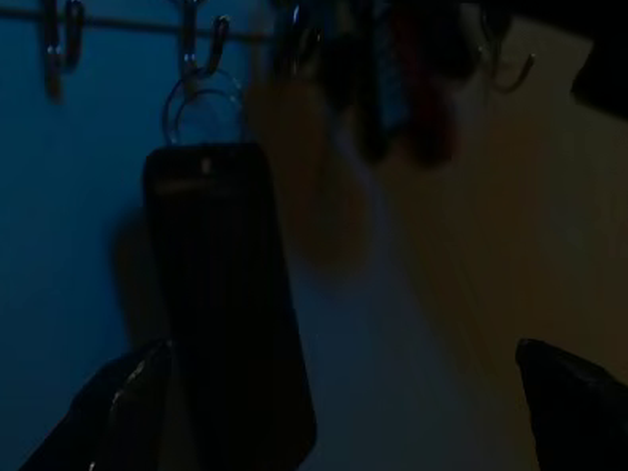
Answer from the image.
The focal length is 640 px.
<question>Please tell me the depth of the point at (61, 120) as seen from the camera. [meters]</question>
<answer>The point at (61, 120) lies at roughly 0.147m from the camera.</answer>
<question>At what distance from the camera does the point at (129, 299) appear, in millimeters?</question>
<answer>Measured from the camera, the point at (129, 299) is 161mm away.</answer>
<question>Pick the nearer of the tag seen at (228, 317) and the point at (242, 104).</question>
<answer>Looking at the tag seen at (228, 317) and the point at (242, 104), the camera sits closer to the tag seen at (228, 317).</answer>
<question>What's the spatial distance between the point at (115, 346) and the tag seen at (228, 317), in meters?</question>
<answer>The distance from the point at (115, 346) to the tag seen at (228, 317) is 0.029m.</answer>
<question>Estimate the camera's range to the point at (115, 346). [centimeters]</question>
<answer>From where the picture was taken, the point at (115, 346) is about 15.6cm away.</answer>
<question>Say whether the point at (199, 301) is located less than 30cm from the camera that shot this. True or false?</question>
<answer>true</answer>
